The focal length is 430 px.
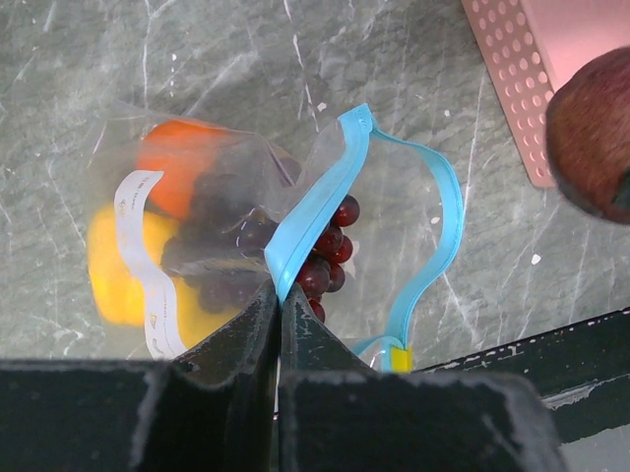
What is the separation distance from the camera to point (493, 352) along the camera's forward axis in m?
0.408

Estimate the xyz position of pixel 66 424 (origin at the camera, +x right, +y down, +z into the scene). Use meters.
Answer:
(-0.018, 0.014, 0.030)

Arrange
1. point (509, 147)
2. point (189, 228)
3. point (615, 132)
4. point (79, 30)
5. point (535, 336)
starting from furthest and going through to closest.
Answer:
point (535, 336) > point (509, 147) > point (79, 30) > point (189, 228) > point (615, 132)

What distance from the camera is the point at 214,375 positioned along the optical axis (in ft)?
0.234

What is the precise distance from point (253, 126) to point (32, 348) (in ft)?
0.881

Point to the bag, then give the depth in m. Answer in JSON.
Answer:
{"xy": [210, 210], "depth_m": 0.283}

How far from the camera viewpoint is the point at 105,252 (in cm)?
28.3

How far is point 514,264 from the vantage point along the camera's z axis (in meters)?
0.402

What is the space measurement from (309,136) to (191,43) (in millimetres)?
123

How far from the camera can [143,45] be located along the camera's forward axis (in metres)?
0.340

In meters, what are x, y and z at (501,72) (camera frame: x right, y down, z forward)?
(0.156, -0.137, 0.360)

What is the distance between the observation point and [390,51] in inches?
14.44

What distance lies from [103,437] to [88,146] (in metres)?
0.367

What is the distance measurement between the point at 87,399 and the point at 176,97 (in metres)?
0.354

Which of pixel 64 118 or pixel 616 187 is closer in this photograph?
pixel 616 187

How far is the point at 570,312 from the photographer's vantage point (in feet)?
1.361

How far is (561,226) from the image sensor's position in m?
0.404

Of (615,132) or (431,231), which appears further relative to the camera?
(431,231)
